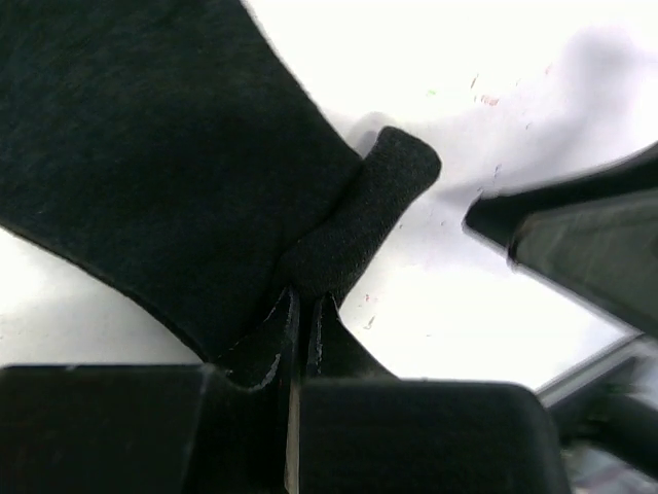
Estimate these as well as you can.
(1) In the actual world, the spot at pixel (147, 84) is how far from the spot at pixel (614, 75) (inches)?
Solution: 11.3
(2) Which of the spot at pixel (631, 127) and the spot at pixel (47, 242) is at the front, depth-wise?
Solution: spot at pixel (47, 242)
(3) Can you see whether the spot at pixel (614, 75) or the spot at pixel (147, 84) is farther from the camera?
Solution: spot at pixel (614, 75)
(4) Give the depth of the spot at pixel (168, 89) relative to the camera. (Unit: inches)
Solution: 4.6
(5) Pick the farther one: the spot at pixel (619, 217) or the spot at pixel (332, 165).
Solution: spot at pixel (332, 165)
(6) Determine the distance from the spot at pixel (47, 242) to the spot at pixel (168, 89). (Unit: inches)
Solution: 2.2
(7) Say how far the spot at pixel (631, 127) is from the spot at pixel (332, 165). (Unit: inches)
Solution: 10.6
